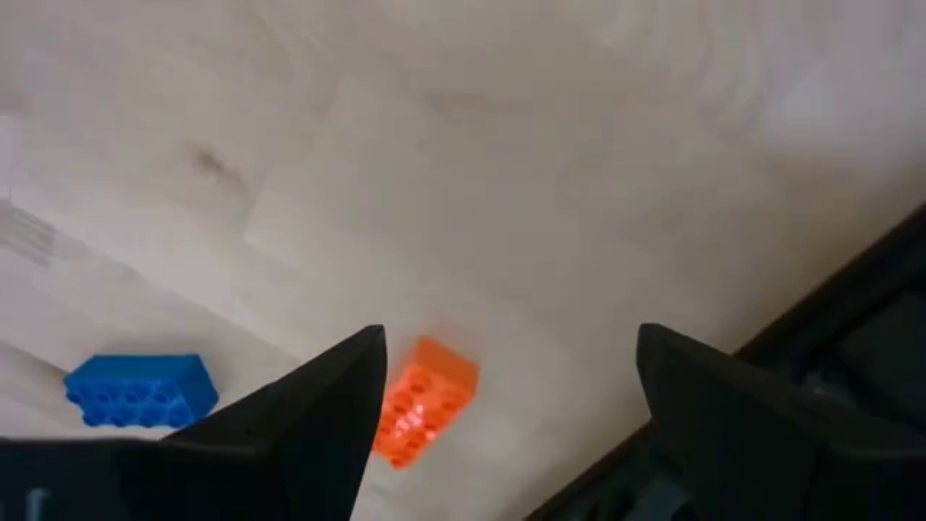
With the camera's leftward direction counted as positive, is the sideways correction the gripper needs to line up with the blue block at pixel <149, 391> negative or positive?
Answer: Positive
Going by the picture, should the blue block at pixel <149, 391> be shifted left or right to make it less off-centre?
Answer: Right
